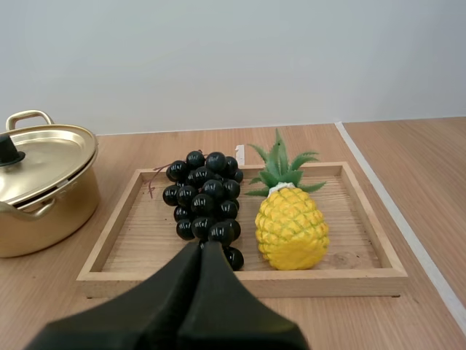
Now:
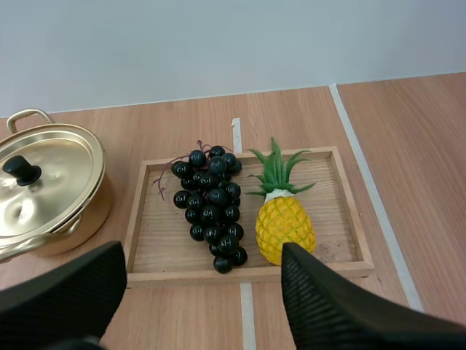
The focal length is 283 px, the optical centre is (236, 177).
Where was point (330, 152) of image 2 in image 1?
[341, 167]
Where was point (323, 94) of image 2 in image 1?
[329, 129]
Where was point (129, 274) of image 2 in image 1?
[93, 273]
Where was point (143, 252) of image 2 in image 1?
[118, 256]
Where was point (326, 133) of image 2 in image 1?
[334, 158]
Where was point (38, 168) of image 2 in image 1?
[23, 153]
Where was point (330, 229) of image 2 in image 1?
[346, 240]
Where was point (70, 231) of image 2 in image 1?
[36, 214]
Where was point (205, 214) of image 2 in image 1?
[197, 203]
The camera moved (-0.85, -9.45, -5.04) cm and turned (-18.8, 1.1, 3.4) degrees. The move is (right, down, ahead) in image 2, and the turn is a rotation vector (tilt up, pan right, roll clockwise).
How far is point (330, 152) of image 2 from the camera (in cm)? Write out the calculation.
In image 1: (341, 167)
Lens distortion: small
Without the rotation = (341, 167) rotated by (18.8, -1.1, -3.4) degrees = (338, 63)
Shift in y = 63 - 152 = -89 px
Pixels from centre = 63 - 177 = -114 px
Depth = (focal length * move down - pixels from centre * move ahead) / shift = (283 * (-9.45) - (-114) * (-5.04)) / (-89) = (-2674.35 - 574.56) / (-89) = -3248.91 / (-89) = 36.5 cm
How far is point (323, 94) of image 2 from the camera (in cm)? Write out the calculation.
In image 1: (329, 129)
Lens distortion: small
Without the rotation = (329, 129) rotated by (18.8, -1.1, -3.4) degrees = (328, 18)
Shift in y = 18 - 94 = -76 px
Pixels from centre = 18 - 177 = -159 px
Depth = (focal length * move down - pixels from centre * move ahead) / shift = (283 * (-9.45) - (-159) * (-5.04)) / (-76) = (-2674.35 - 801.36) / (-76) = -3475.71 / (-76) = 45.7 cm
